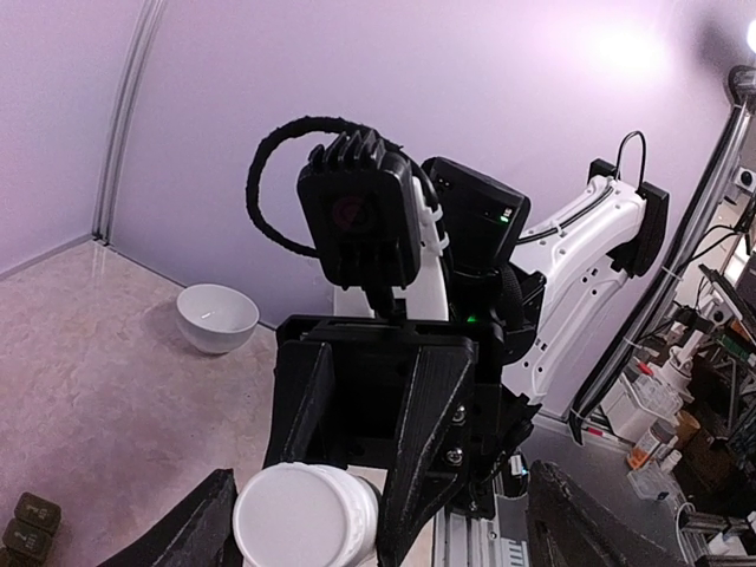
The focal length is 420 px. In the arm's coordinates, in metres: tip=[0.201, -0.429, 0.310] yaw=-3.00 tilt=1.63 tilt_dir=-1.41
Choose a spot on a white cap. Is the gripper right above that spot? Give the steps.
White cap: at (300, 514)
Going straight down, the gripper lands at: (373, 507)
Offset right in the image: about -0.019 m
Offset up in the image: about -0.009 m
Image right, in the arm's axes = (cos(yaw), sin(yaw)) = (cos(-3.00), sin(-3.00)) = (-0.990, -0.141)
Image up, in the arm's axes = (-sin(yaw), cos(yaw)) = (0.141, -0.990)
Move = offset right * image right + offset up * image up = -0.019 * (-0.990, -0.141) + (-0.009) * (0.141, -0.990) = (0.018, 0.012) m
New position = tip + move = (0.201, -0.429) + (0.018, 0.012) = (0.219, -0.417) m
Length of the move = sqrt(0.018^2 + 0.012^2) = 0.022 m
Lined up (within 0.02 m)? 0.022 >= 0.02, so no
